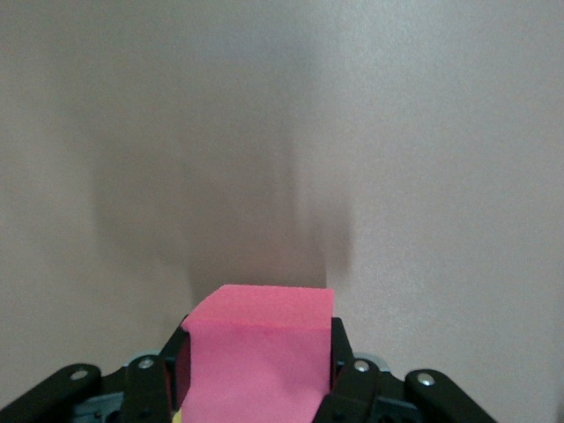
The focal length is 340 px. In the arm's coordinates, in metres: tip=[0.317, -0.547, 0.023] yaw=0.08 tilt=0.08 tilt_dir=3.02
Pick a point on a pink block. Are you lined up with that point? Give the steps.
Pink block: pixel (261, 338)
Where the gripper would land: (263, 344)
Error right in the picture ≈ 0.004 m
Error up in the picture ≈ 0.016 m
Picture right, in the arm's axes = (cos(yaw), sin(yaw)) = (cos(0.08), sin(0.08)) = (0.997, 0.080)
Picture up, in the arm's axes = (-sin(yaw), cos(yaw)) = (-0.080, 0.997)
Move = error right × picture right + error up × picture up = 0.004 × (0.997, 0.080) + 0.016 × (-0.080, 0.997) = (0.003, 0.016) m
Goal = tip + move = (0.317, -0.547) + (0.003, 0.016) = (0.320, -0.531) m
Distance to move = √(0.003² + 0.016²) = 0.016 m
Lined up (within 0.02 m)? 0.016 < 0.02, so yes
